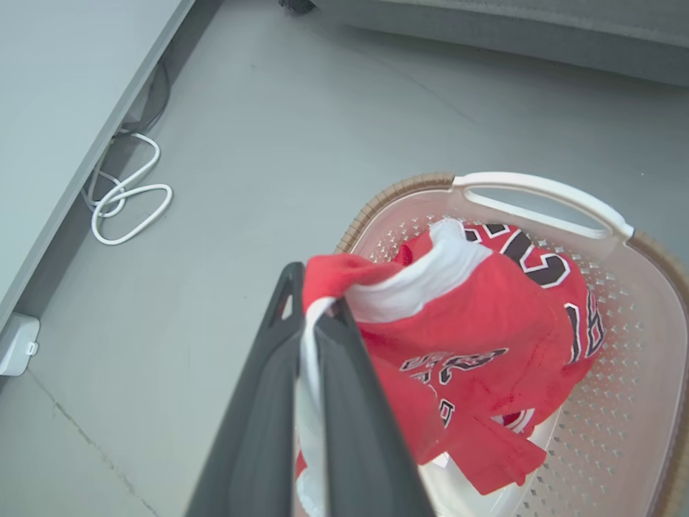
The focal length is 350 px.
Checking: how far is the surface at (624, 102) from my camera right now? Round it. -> Somewhere near 40 centimetres.
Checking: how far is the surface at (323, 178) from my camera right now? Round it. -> Somewhere near 48 centimetres.
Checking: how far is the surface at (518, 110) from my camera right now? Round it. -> Somewhere near 43 centimetres.
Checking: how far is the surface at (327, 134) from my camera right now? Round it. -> Somewhere near 49 centimetres.
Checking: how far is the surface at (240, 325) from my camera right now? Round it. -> Somewhere near 45 centimetres.
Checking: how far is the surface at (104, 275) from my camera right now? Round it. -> Somewhere near 53 centimetres.
